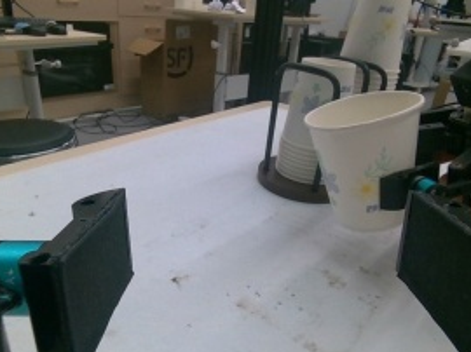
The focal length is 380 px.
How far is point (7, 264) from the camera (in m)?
0.076
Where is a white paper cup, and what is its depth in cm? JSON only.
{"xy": [361, 126], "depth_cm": 22.7}
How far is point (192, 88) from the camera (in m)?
2.790
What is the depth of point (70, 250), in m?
0.071
